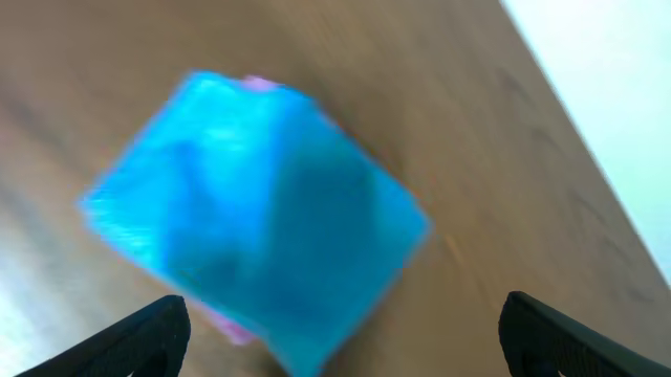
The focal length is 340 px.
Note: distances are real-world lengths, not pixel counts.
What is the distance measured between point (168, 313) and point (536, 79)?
1.855 ft

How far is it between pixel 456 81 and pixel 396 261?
0.288m

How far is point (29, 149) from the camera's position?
20.7 cm

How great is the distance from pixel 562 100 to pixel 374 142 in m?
0.399

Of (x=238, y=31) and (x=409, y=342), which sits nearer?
(x=238, y=31)

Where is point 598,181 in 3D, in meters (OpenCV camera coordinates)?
(0.415, -0.012, 0.537)

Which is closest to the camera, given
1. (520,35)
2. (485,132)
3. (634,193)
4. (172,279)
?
(172,279)

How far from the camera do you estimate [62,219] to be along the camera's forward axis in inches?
8.24

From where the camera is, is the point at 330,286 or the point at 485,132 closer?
the point at 330,286

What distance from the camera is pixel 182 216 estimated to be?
0.166m

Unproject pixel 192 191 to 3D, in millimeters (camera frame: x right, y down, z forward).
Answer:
(-72, 1, 169)

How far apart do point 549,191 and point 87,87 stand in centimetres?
52.4

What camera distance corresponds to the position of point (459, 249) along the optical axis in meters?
0.367

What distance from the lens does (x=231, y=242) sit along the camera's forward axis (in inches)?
6.78

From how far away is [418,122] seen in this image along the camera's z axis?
36.9cm

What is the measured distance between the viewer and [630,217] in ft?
1.941

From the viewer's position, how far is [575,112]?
0.546 metres

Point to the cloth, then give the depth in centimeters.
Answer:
(263, 211), 17.8 centimeters
